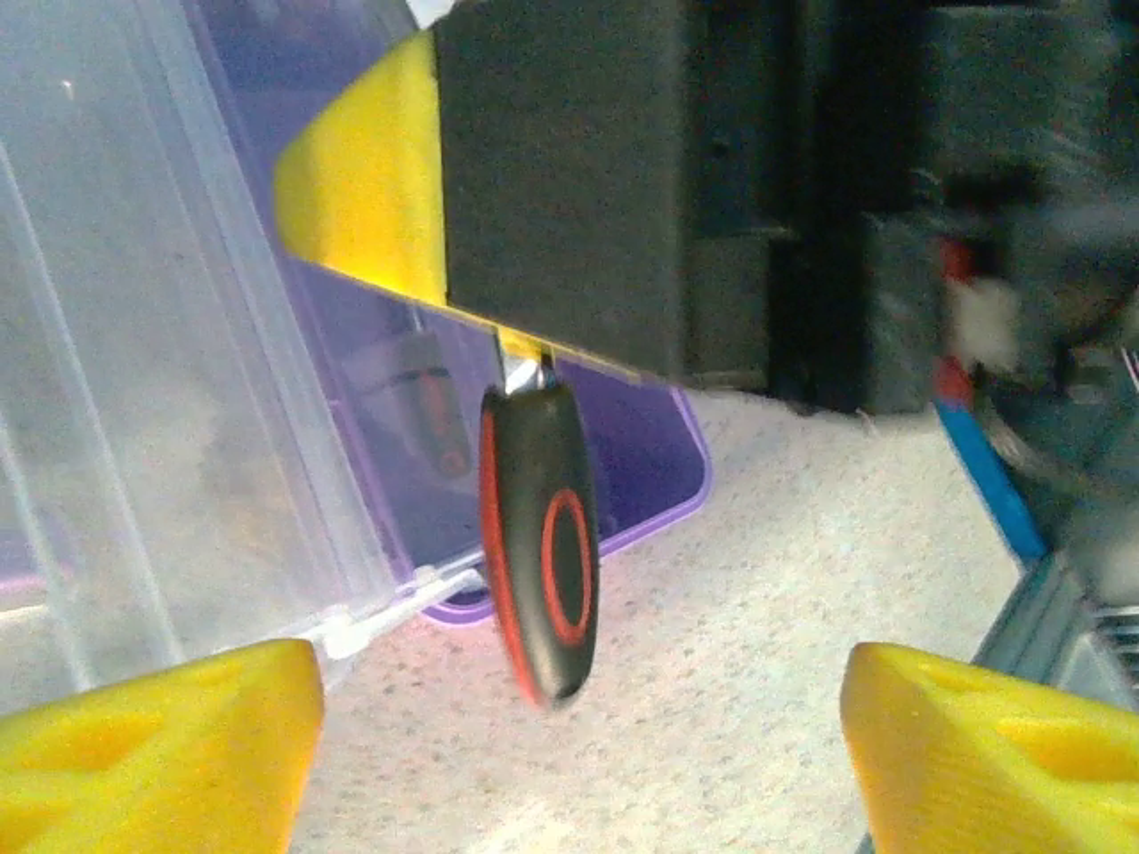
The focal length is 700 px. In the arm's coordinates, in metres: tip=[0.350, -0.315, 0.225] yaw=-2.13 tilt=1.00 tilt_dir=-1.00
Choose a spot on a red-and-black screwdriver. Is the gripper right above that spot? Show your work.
Red-and-black screwdriver: pixel (543, 552)
Where the gripper would land: (270, 697)
Error right in the image ≈ 0.006 m
Error up in the image ≈ 0.023 m
Image right, in the arm's axes = (cos(yaw), sin(yaw)) = (cos(-2.13), sin(-2.13)) = (-0.531, -0.848)
Image up, in the arm's axes = (-sin(yaw), cos(yaw)) = (0.848, -0.531)
Move = error right × image right + error up × image up = 0.006 × (-0.531, -0.848) + 0.023 × (0.848, -0.531) = (0.016, -0.017) m
Goal = tip + move = (0.350, -0.315) + (0.016, -0.017) = (0.366, -0.332) m
Distance to move = √(0.016² + (-0.017)²) = 0.023 m
Lined up (within 0.02 m)? 0.023 ≥ 0.02, so no
